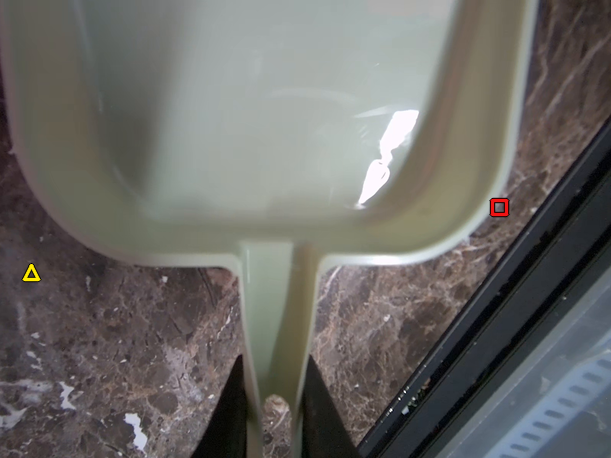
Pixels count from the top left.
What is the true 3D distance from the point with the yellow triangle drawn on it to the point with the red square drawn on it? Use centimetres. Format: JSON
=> {"answer_cm": 21.5}
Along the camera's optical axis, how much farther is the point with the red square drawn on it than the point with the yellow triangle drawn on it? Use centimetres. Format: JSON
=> {"answer_cm": 3.3}
